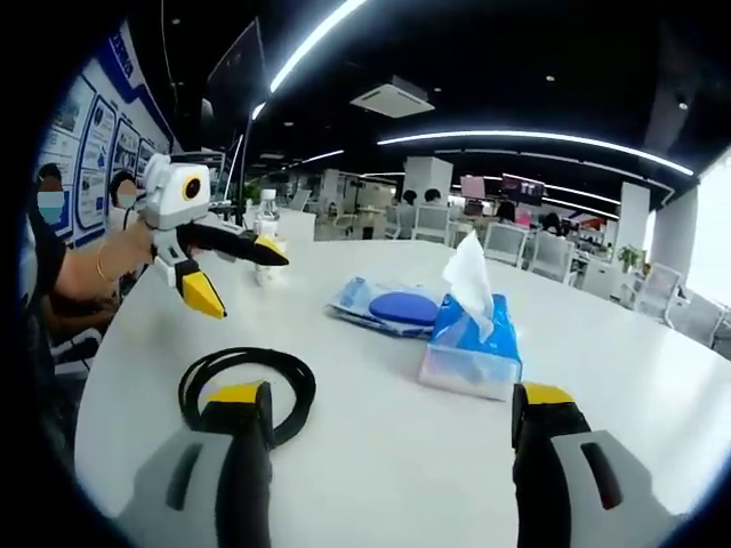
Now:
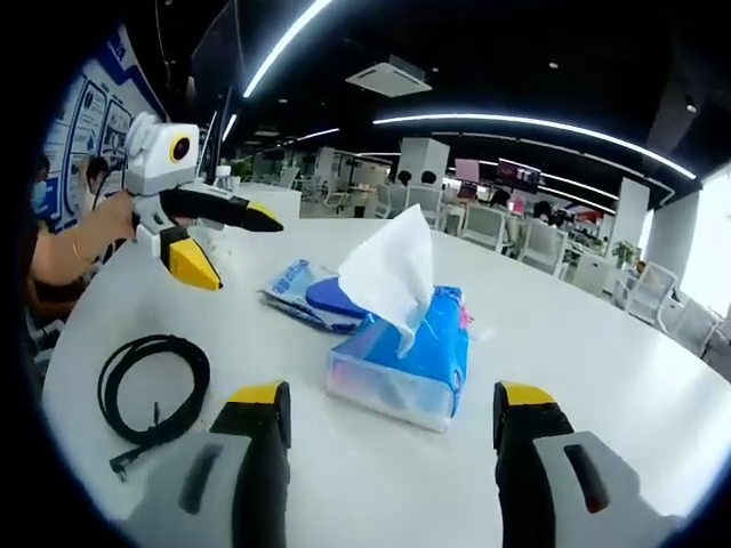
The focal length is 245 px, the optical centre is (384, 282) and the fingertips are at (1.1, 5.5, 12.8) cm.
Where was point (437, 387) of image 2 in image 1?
[512, 363]
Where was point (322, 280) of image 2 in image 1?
[381, 295]
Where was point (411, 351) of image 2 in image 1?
[491, 336]
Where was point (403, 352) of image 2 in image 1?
[484, 338]
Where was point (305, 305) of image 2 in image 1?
[373, 316]
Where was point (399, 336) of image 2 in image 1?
[477, 327]
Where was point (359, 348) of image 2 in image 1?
[451, 339]
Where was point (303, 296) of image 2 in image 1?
[367, 309]
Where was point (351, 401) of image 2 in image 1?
[440, 385]
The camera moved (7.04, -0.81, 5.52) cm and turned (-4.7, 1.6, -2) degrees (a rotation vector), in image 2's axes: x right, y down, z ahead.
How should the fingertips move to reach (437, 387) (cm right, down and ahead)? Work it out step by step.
Same point in image 1: (512, 363)
Lens distortion: too large to triangulate
Depth by eye ≈ 14.7 cm
Right of the camera ≈ 3.5 cm
Down from the camera ≈ 6.9 cm
Offset = (right, down, depth) − fingertips = (3.5, 6.9, 14.7) − (1.1, 5.5, 12.8) = (2.4, 1.4, 1.9) cm
Would closing now pinch that exact spot? no
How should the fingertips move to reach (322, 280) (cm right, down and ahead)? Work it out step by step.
Same point in image 1: (381, 295)
Lens distortion: small
Without the rotation = (381, 295) rotated by (4.7, -1.6, 2) degrees = (374, 275)
Disparity in x = 374 − 322 = 52 px
Pixels from centre = 374 − 384 = -10 px
Depth = (focal length × move right − pixels from centre × move ahead) / disparity = (245 × 7.04 − (-10) × 5.52) / 52 = (1724.8 − (-55.2)) / 52 = 1780 / 52 = 34.2 cm
Right of the camera = (x − centre x) × depth / focal length = (322 − 384) × 34.2 / 245 = -8.7 cm
Down from the camera = (y − centre y) × depth / focal length = (280 − 282) × 34.2 / 245 = -0.3 cm
Offset = (right, down, depth) − fingertips = (-8.7, -0.3, 34.2) − (1.1, 5.5, 12.8) = (-9.8, -5.8, 21.4) cm
Would closing now pinch that exact spot? no
